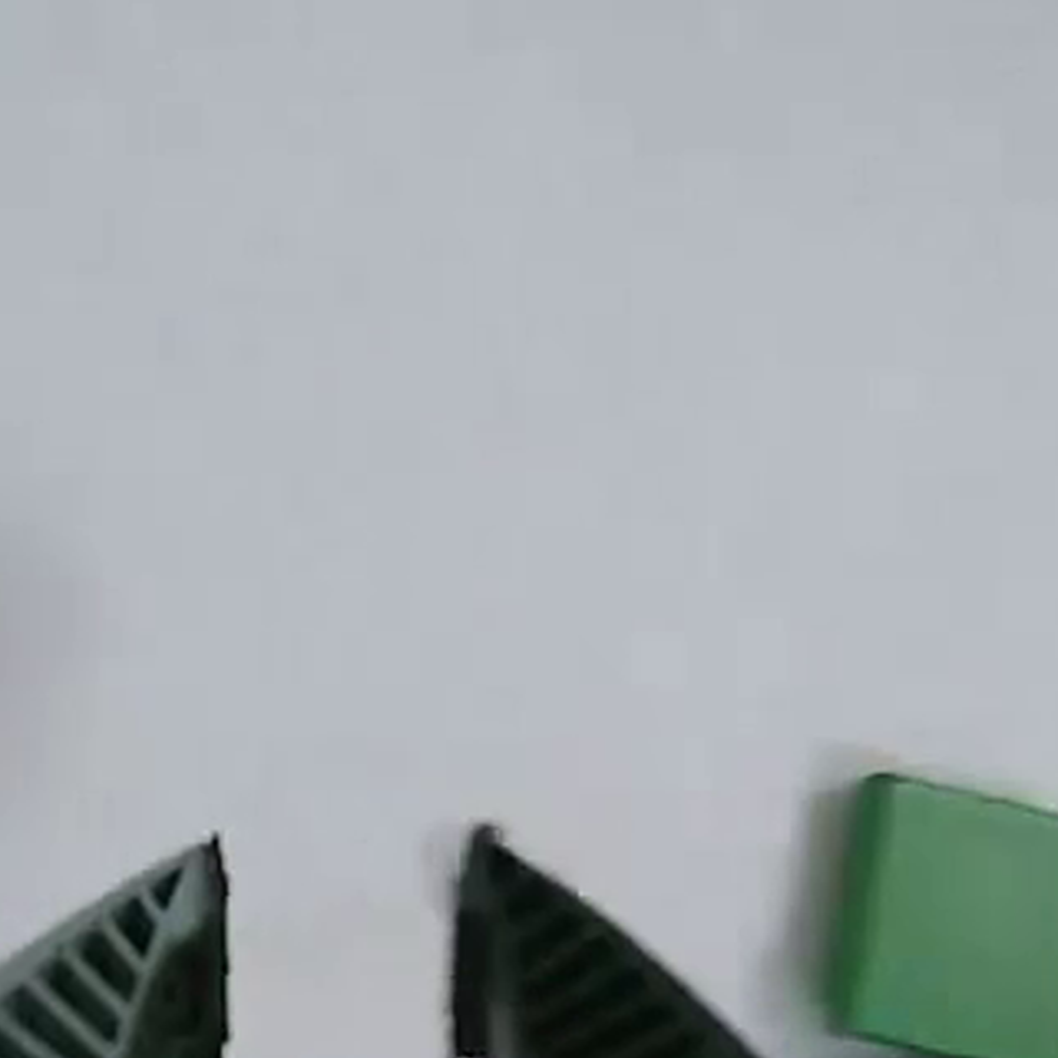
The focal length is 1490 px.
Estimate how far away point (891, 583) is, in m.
0.22
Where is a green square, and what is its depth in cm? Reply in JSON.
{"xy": [970, 894], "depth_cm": 20.5}
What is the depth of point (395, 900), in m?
0.20
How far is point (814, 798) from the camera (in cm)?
21.3
